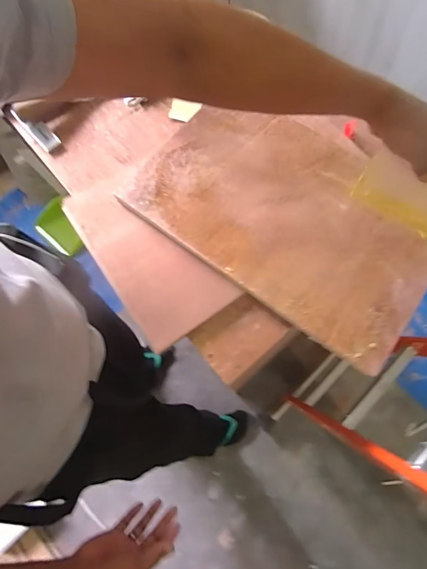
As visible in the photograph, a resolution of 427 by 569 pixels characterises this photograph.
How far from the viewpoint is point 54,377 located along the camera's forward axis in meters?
0.385

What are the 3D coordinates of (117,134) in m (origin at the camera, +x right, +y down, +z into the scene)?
(-0.210, -0.336, 0.781)

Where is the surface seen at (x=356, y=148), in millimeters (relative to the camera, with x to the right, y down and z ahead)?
(307, -292, 697)

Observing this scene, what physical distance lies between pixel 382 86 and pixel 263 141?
361 millimetres

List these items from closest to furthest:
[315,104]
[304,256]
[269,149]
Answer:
[315,104]
[304,256]
[269,149]

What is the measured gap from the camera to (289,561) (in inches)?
45.07

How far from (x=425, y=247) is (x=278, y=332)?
12.22 inches

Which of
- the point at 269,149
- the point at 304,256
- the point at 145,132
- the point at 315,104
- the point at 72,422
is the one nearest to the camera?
the point at 315,104

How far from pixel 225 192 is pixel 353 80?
353 mm

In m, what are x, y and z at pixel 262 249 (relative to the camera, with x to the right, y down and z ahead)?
(0.093, -0.066, 0.629)

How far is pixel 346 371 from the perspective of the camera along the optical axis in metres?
1.200

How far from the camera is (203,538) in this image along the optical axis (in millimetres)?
1179

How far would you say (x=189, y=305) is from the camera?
0.620 metres

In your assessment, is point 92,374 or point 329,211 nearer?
point 92,374

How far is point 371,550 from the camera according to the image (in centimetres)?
112.3

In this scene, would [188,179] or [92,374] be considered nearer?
[92,374]

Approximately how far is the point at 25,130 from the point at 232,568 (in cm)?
139.3

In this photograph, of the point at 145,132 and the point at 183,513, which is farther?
the point at 183,513

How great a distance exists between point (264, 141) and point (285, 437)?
3.396 feet

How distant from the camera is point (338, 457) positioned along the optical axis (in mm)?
1199

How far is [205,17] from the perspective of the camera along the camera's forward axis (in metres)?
0.272

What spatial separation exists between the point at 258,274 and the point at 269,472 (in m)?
0.905

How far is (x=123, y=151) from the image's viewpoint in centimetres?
76.2
